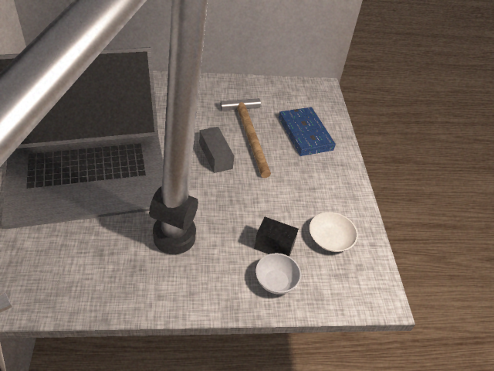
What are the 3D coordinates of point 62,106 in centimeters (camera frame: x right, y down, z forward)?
(-43.8, -18.8, 117.3)

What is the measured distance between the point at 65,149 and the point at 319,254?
65.3 centimetres

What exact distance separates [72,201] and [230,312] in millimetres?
434

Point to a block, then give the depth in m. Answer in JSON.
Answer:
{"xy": [216, 149], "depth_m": 1.199}

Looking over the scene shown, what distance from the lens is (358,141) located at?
2284 millimetres

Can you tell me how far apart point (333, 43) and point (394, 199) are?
33.79 inches

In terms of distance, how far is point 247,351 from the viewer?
1551 mm

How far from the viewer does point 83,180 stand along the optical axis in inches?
44.64

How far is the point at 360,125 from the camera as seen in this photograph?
7.762 ft

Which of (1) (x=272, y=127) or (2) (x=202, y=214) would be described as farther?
(1) (x=272, y=127)

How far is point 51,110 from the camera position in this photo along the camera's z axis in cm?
117.1

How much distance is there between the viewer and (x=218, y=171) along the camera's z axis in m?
1.208

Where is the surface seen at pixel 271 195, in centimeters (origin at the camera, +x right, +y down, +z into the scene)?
(5.8, 2.3, 117.6)

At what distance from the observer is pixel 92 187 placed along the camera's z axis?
112.4 centimetres

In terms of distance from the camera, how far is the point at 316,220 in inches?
43.70

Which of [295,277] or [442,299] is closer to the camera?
[295,277]

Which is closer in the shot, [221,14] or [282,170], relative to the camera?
[282,170]

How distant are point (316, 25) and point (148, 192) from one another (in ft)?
2.240
